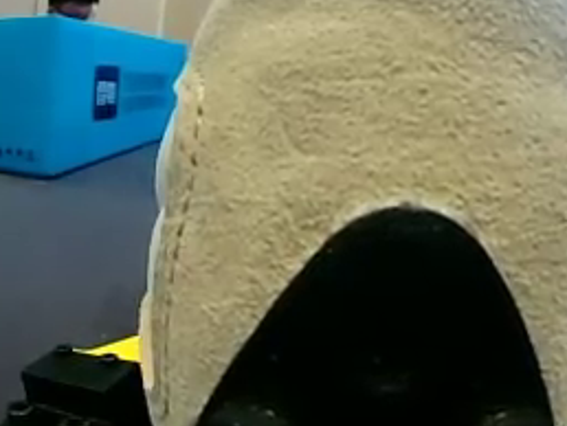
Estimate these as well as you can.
Query: Estimate the true distance between the spot at pixel [124, 12] and the spot at pixel [390, 97]. Answer in a sentence.
Result: It's about 277.3 centimeters.
Query: Estimate the true distance between the spot at pixel [102, 240] and the spot at pixel [253, 27]. Answer in a sentence.
Result: It's about 23.2 centimeters.
Query: Estimate the true distance between the spot at pixel [38, 345] and the spot at pixel [45, 249]. Answer in a sentence.
Result: It's about 10.0 centimeters.
Query: Is the spot at pixel [38, 345] nearer to the camera than the spot at pixel [45, 249], or the other way round? Answer in a sentence.
Result: It's the spot at pixel [38, 345].
Query: distance camera the spot at pixel [390, 97]
Answer in a sentence.
Result: The spot at pixel [390, 97] sits about 5.3 centimeters away.
